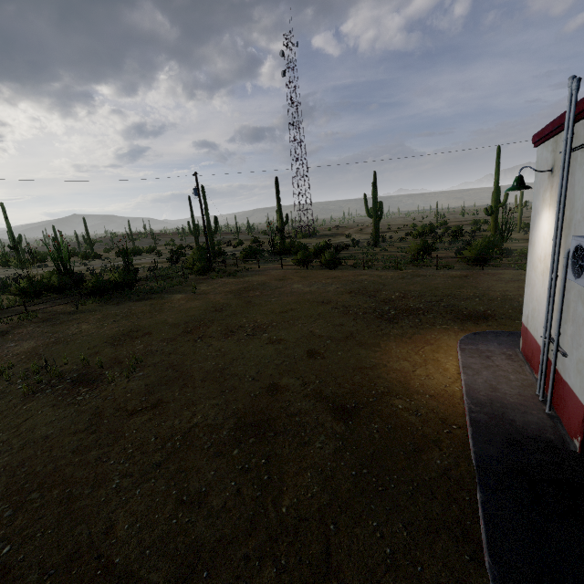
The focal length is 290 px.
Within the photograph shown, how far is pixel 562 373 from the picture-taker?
492cm

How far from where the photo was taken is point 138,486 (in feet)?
14.8

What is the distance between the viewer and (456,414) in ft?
18.1

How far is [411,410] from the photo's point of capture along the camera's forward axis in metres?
5.70

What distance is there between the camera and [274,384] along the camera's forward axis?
709cm

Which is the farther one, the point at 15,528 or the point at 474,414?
the point at 474,414

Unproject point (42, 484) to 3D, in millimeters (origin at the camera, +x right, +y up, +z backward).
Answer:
(-4046, -3129, -4734)

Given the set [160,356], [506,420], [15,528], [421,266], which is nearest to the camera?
[15,528]

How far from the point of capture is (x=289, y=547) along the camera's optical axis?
3496 mm

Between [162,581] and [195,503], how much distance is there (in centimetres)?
94

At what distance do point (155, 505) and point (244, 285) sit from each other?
1623 centimetres

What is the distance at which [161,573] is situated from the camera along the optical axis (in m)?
3.33

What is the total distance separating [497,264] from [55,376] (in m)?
22.7

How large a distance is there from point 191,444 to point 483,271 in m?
18.7

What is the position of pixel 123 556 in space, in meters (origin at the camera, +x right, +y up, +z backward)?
(-2.04, -3.20, -3.54)

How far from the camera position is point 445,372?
273 inches

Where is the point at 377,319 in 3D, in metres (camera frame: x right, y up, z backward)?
(3.10, -1.01, -10.60)

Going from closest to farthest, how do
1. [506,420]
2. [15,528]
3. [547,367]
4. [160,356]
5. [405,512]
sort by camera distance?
[405,512]
[15,528]
[506,420]
[547,367]
[160,356]

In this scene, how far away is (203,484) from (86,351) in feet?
27.6

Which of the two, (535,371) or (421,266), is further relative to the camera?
(421,266)

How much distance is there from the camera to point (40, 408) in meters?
7.01

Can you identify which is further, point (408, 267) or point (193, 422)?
point (408, 267)

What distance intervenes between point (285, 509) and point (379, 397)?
3024mm
